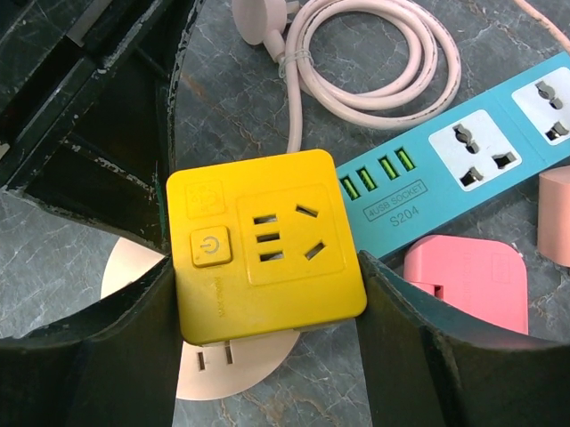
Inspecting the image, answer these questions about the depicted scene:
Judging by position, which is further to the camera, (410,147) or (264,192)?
(410,147)

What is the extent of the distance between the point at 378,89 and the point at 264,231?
0.152m

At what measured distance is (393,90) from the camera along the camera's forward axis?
0.754 feet

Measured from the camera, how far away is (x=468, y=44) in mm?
240

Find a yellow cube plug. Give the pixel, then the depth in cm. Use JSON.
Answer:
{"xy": [266, 245], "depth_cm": 12.3}

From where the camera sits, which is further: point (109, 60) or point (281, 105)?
point (281, 105)

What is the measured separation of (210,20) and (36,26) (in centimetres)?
17.2

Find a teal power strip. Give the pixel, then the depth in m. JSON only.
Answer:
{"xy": [471, 142], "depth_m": 0.193}

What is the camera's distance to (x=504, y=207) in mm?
212

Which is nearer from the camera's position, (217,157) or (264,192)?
(264,192)

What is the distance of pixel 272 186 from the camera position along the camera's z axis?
13.1 centimetres

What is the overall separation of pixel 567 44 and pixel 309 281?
0.148 metres

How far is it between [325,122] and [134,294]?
0.546 feet

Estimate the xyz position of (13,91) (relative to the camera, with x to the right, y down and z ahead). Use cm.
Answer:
(-7.6, -3.4, 10.6)

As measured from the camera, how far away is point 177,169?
0.230m

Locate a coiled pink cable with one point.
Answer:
(365, 62)

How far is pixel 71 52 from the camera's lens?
4.69 inches

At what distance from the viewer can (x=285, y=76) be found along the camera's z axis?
0.232m

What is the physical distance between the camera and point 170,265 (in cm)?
12.3

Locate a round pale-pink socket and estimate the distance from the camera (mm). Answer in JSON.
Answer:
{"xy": [236, 366], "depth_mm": 175}

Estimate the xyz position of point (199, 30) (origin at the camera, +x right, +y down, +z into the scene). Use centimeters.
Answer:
(-5.7, -12.2, 25.5)

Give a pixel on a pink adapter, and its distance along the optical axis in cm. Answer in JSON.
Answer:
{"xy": [471, 276], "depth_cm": 18.8}
